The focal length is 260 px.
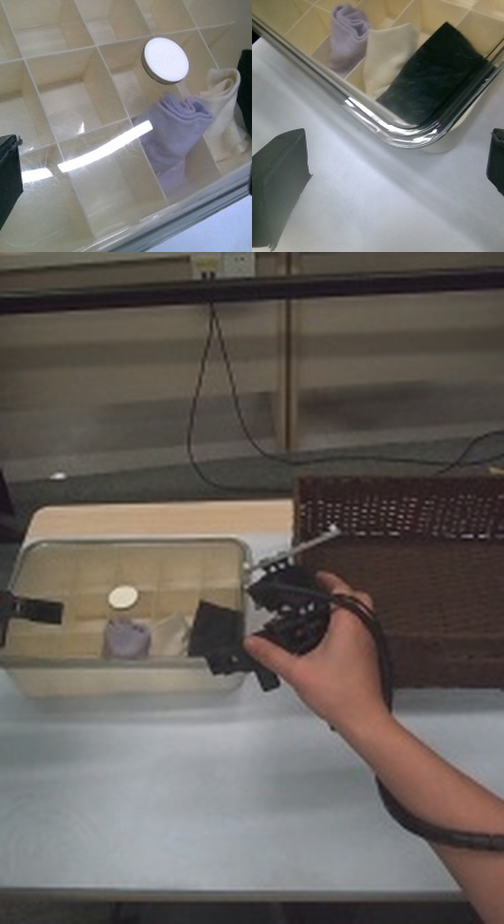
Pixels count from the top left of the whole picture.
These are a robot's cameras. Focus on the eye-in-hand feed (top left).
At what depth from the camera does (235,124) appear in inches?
9.49

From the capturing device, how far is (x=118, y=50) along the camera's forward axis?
0.227m

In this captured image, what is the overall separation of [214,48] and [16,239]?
0.286 m

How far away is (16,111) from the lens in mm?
208

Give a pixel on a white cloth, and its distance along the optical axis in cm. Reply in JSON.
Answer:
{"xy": [221, 103], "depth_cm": 20.7}

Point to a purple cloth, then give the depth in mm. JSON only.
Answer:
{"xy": [173, 129], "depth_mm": 183}

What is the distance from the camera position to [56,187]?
20.1 cm

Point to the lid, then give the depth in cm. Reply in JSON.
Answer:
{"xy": [96, 93], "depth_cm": 22.7}

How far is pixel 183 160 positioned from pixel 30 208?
0.427 ft

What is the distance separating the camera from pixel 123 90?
25.6 centimetres

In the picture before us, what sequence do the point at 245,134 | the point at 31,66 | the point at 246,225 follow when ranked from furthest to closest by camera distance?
the point at 246,225, the point at 245,134, the point at 31,66

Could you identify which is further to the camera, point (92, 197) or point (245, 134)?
point (245, 134)

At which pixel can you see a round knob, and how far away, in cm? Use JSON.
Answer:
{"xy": [165, 60], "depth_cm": 18.2}

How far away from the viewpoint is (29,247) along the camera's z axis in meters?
0.181

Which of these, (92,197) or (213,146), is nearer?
(92,197)

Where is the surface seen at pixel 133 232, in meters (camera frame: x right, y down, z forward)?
(0.004, 0.058, 0.140)

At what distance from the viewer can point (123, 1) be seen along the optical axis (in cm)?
25.1

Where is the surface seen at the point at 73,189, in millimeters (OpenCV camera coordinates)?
(-33, 40, 161)

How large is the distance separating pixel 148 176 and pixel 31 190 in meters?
0.090

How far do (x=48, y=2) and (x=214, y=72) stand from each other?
6.16 inches

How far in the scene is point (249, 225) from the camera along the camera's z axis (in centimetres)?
27.0
